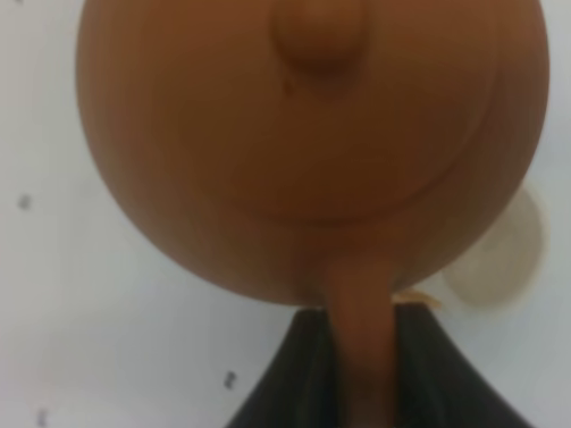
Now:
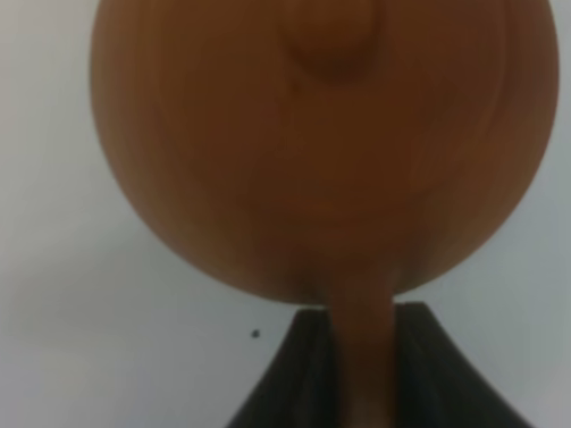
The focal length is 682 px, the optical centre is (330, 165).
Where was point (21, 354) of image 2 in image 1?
out of view
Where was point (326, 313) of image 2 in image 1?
on the gripper
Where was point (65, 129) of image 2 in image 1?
hidden
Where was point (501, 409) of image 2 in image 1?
on the gripper
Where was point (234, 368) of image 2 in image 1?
out of view
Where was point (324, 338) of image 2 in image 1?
on the gripper
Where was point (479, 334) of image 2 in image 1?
out of view
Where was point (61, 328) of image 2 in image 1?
out of view
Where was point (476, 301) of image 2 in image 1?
out of view
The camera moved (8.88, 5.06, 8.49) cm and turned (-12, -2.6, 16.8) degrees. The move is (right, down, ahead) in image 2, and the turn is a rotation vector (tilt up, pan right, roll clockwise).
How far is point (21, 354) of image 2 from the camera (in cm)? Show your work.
Same point in image 1: out of view, so can't triangulate
Estimated depth ≈ 19.6 cm
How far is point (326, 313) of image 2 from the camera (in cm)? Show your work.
Same point in image 1: it moves with the camera, so can't triangulate
Estimated depth ≈ 11.1 cm
